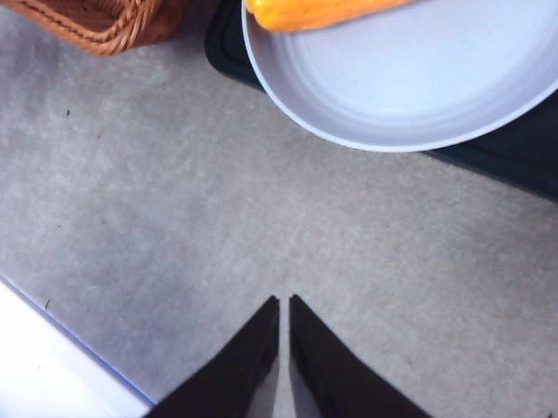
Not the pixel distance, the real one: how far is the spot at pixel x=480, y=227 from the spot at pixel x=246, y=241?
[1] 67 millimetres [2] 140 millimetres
2
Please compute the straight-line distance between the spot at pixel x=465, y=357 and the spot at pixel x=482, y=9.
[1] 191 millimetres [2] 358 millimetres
1
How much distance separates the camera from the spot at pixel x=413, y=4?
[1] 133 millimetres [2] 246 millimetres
2
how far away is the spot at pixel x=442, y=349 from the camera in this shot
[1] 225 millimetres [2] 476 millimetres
1
